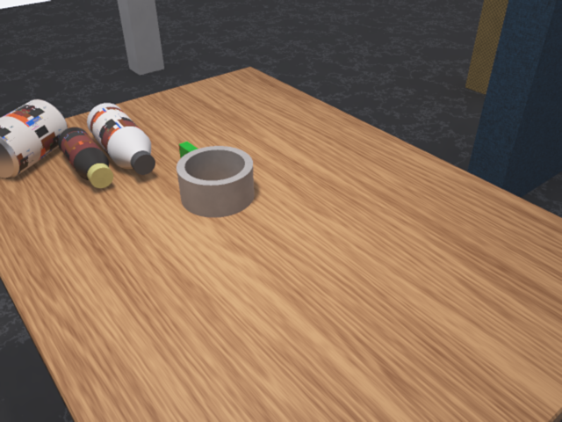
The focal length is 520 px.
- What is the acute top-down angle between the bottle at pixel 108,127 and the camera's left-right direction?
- Roughly 56 deg
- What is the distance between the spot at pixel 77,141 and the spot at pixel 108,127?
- Roughly 45 millimetres
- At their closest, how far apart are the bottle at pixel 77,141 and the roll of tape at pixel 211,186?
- Roughly 91 millimetres
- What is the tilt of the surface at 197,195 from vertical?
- Roughly 0 deg
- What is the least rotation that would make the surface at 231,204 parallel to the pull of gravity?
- Roughly 0 deg
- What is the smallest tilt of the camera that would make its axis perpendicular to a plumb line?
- Roughly 36 deg
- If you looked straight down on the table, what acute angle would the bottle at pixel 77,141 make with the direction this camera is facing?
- Roughly 34 deg
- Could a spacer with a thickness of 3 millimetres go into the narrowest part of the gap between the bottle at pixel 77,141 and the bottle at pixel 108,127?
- Yes
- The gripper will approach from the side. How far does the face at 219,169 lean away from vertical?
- Roughly 0 deg
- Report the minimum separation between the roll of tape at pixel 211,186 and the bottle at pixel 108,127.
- Roughly 47 millimetres
